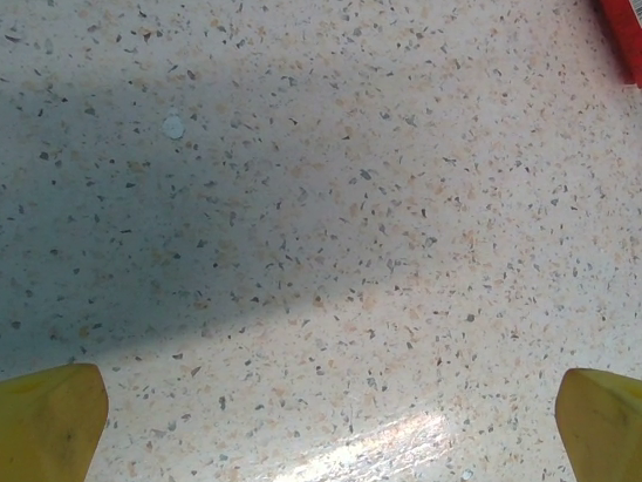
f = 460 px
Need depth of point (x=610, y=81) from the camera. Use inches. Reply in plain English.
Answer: The depth is 8.9 inches.
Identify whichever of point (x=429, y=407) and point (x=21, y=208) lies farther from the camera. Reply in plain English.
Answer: Looks like point (x=429, y=407).
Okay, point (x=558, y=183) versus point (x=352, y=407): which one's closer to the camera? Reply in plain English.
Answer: Looks like point (x=352, y=407).
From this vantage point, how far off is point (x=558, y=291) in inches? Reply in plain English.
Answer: About 8.1 inches.
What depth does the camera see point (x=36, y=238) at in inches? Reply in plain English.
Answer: It's about 5.4 inches away.
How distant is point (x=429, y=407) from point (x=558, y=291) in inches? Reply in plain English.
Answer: It comes to 3.2 inches.
